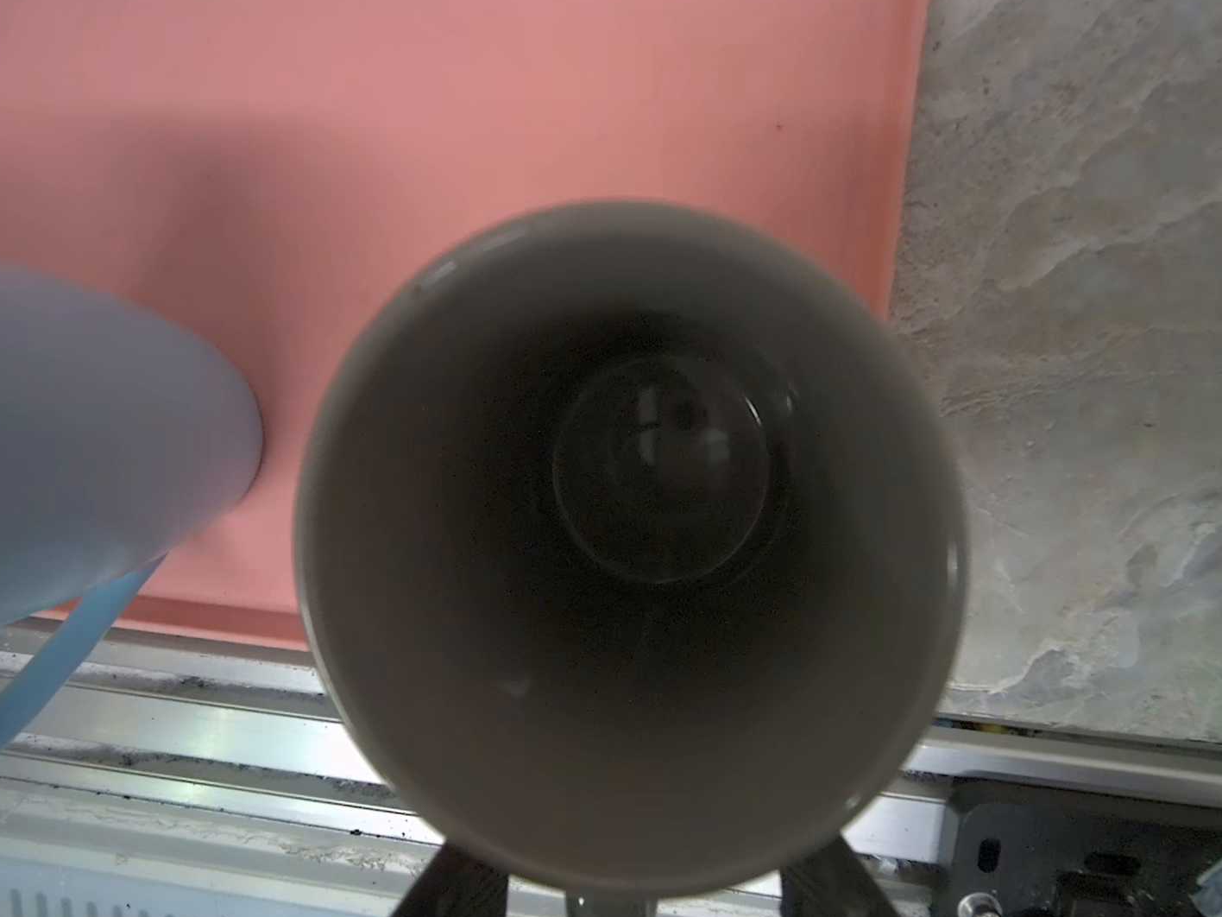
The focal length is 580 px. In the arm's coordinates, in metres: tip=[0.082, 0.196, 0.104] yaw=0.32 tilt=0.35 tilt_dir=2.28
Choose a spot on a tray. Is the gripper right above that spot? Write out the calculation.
Tray: pixel (462, 68)
Going straight down, the gripper lands at: (666, 612)
Gap right in the image ≈ -0.062 m
Gap up in the image ≈ 0.154 m
Image right, in the arm's axes = (cos(yaw), sin(yaw)) = (cos(0.32), sin(0.32)) = (0.949, 0.315)
Image up, in the arm's axes = (-sin(yaw), cos(yaw)) = (-0.315, 0.949)
Move = gap right × image right + gap up × image up = -0.062 × (0.949, 0.315) + 0.154 × (-0.315, 0.949) = (-0.107, 0.127) m
Target = tip + move = (0.082, 0.196) + (-0.107, 0.127) = (-0.025, 0.323) m
Distance to move = √((-0.107)² + 0.127²) = 0.166 m
Lined up (within 0.02 m)? 0.166 ≥ 0.02, so no
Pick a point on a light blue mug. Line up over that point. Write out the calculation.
Light blue mug: pixel (14, 426)
Going straight down, the gripper lands at: (666, 612)
Gap right in the image ≈ -0.123 m
Gap up in the image ≈ 0.060 m
Image right, in the arm's axes = (cos(yaw), sin(yaw)) = (cos(0.32), sin(0.32)) = (0.949, 0.315)
Image up, in the arm's axes = (-sin(yaw), cos(yaw)) = (-0.315, 0.949)
Move = gap right × image right + gap up × image up = -0.123 × (0.949, 0.315) + 0.060 × (-0.315, 0.949) = (-0.136, 0.018) m
Target = tip + move = (0.082, 0.196) + (-0.136, 0.018) = (-0.054, 0.214) m
Distance to move = √((-0.136)² + 0.018²) = 0.137 m
Lined up already (within 0.02 m)? 0.137 ≥ 0.02, so no
